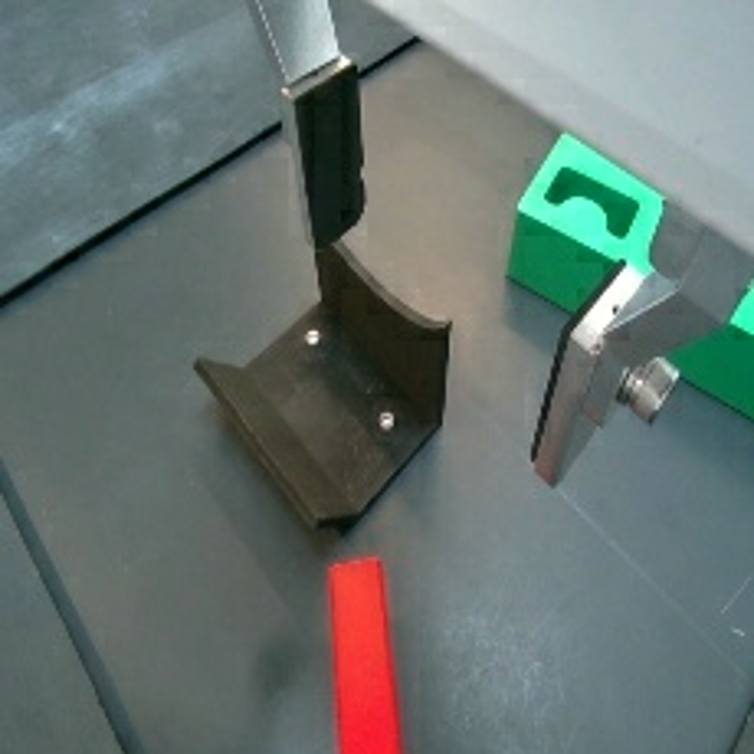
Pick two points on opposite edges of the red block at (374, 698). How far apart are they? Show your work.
Real span ≈ 2.5 cm
Edges: (337, 701), (399, 697)
Span in the image = √((399 - 337)² + (701 - 697)²) = 62 px
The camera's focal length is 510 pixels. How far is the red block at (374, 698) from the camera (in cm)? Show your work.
Depth = focal length · real span / span in the image = 510 · 2.5 / 62 = 20.6 cm
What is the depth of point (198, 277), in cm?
40.2
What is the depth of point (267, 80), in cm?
47.7
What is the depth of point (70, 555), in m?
0.301
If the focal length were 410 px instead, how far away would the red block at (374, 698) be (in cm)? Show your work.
Depth = focal length · real span / span in the image = 410 · 2.5 / 62 = 16.5 cm
